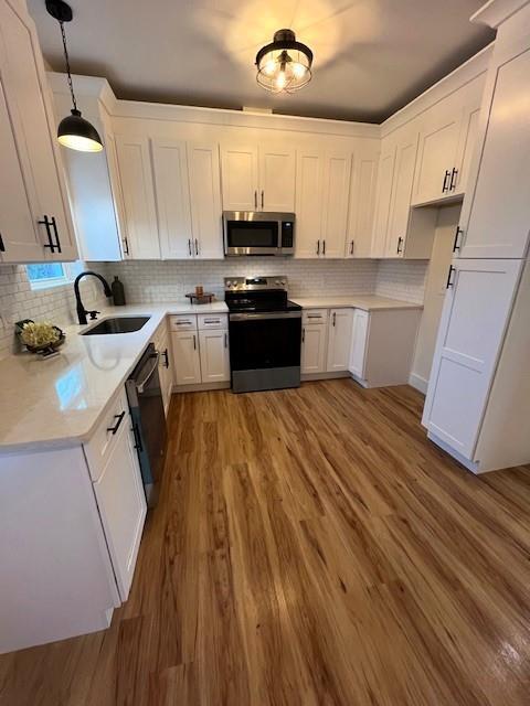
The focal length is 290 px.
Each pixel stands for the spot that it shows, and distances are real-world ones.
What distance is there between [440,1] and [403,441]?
283 centimetres

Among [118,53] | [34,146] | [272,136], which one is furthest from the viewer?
[272,136]

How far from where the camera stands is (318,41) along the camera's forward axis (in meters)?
1.95

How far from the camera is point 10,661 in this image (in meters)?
1.06

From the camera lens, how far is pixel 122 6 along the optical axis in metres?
1.67

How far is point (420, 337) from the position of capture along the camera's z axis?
3152 mm

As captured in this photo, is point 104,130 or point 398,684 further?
point 104,130

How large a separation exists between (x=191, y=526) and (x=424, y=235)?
321cm

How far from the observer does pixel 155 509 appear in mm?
1700

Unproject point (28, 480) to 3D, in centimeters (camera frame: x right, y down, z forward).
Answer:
(-74, 40, 89)

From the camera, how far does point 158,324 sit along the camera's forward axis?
2273mm

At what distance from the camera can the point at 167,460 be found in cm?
211

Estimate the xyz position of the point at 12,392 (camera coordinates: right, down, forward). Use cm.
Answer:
(-99, 15, 112)

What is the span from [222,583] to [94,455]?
2.90 ft

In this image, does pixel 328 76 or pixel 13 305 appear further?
pixel 328 76

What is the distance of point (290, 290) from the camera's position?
3.61 m

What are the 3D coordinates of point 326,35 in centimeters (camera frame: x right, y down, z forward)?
(41, -211, 190)

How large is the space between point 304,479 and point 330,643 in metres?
0.87

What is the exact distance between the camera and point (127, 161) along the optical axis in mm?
2648

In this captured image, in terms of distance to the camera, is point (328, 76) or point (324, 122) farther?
point (324, 122)

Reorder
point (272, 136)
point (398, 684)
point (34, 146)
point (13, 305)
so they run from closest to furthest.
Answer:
point (398, 684), point (34, 146), point (13, 305), point (272, 136)

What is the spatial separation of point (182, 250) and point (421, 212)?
2.41 m

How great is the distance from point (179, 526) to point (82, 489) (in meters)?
0.84
